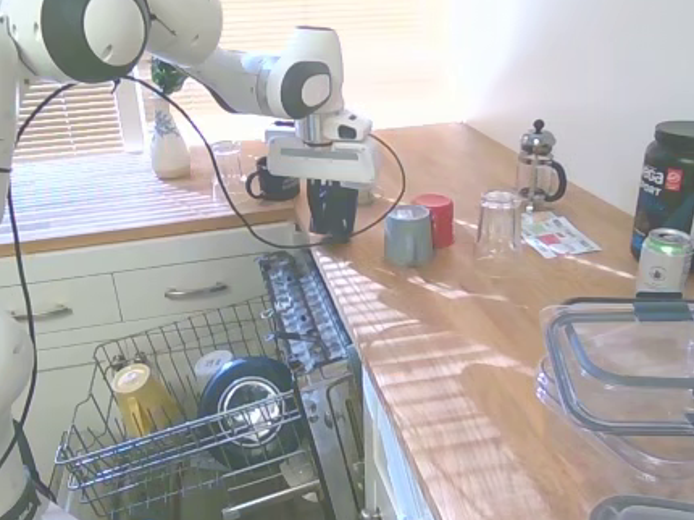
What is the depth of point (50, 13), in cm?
55.1
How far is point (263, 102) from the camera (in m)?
0.934
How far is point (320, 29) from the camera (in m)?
0.962
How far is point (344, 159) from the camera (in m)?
1.053
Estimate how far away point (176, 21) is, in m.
0.702
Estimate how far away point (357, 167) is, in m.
1.050
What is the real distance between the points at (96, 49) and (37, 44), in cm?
5.7
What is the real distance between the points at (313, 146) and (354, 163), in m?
0.073
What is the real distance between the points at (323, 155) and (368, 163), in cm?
8.3
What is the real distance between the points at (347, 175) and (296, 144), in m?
0.103
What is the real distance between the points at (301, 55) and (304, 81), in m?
0.049
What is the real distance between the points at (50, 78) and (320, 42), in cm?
45.4
